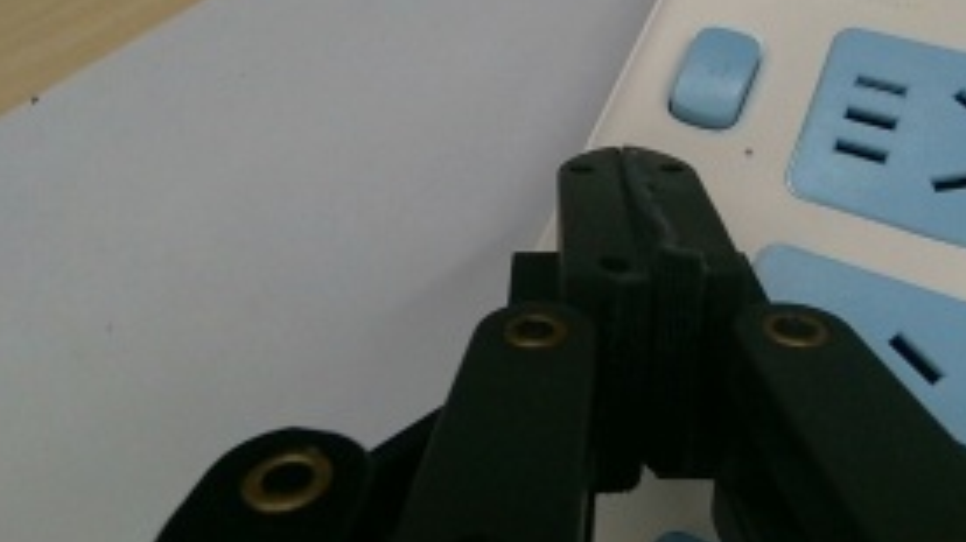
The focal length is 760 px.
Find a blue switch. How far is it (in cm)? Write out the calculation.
Position in the image: (722, 54)
Edges: (684, 65), (746, 90)
Apparent size = √((746 - 684)² + (90 - 65)²) = 67 px
Real size ≈ 1.1 cm
Distance from the camera = focal length · real size / apparent size = 760 · 1.1 / 67 = 12.5 cm
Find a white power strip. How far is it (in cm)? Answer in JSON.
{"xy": [862, 68], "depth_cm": 12.4}
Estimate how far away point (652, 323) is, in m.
0.08
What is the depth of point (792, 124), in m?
0.12
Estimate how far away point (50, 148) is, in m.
0.18
